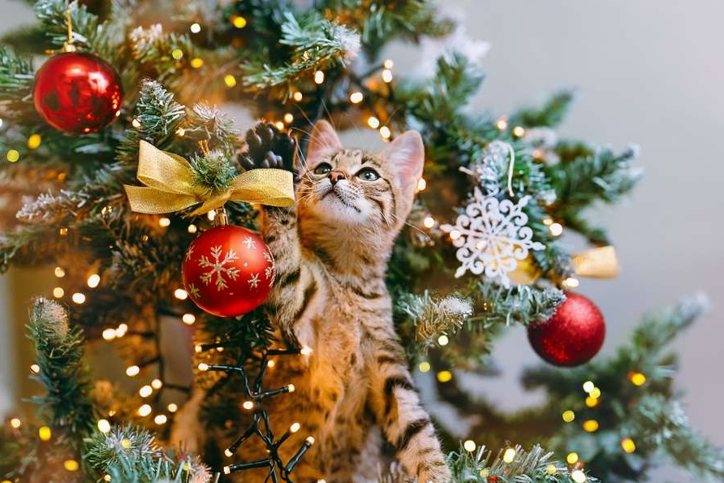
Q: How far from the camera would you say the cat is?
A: Roughly 0.543 m.
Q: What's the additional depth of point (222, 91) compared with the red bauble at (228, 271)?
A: Roughly 0.145 m.
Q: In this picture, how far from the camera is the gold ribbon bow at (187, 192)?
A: Roughly 0.496 m.
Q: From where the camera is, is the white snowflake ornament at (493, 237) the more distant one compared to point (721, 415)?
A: No.
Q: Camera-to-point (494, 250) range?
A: Roughly 0.562 m.
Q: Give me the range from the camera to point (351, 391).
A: Roughly 0.549 m.
